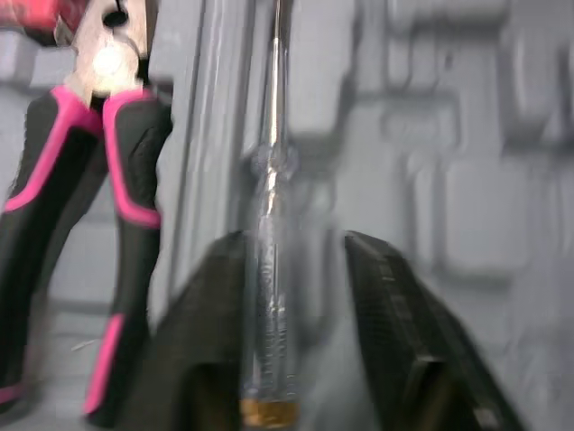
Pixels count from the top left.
[request] What depth would a depth sensor at the camera report for point [261, 359]? Report lengths in cm. Digits only.
[reply] 9
[request] What depth would a depth sensor at the camera report for point [356, 236]? Report lengths in cm. Digits only.
[reply] 9
[request] What depth would a depth sensor at the camera report for point [437, 333]? Report lengths in cm. Digits only.
[reply] 6
[request] What depth would a depth sensor at the camera report for point [546, 343]? Report lengths in cm. Digits only.
[reply] 9
